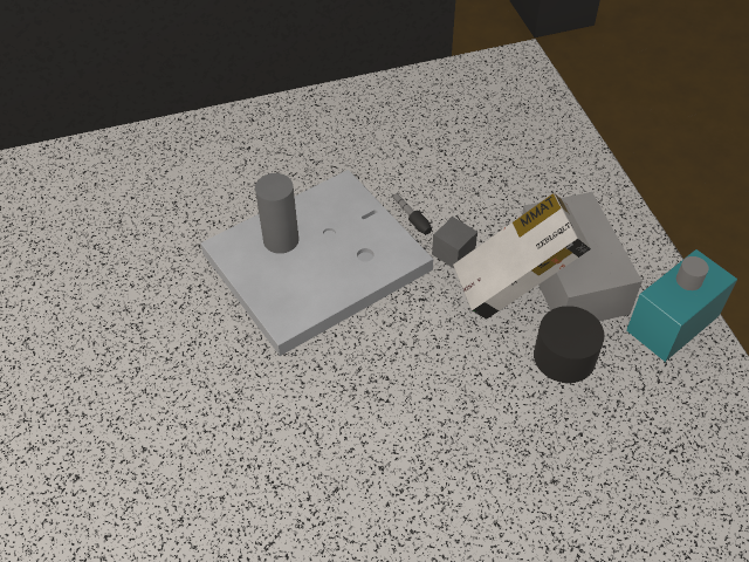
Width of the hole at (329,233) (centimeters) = 1 cm
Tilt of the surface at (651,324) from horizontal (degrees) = 90°
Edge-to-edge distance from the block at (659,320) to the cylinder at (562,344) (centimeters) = 3 cm
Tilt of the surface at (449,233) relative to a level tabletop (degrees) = 0°
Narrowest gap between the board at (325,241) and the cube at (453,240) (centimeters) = 1 cm
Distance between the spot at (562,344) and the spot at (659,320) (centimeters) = 8 cm
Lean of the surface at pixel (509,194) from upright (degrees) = 90°
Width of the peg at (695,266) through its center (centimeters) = 2 cm
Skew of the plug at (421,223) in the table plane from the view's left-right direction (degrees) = 56°
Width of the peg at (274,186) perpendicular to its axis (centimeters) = 3 cm
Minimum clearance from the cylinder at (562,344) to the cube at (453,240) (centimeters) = 10 cm
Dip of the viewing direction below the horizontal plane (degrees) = 52°
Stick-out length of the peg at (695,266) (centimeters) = 2 cm
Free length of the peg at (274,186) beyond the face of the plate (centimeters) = 7 cm
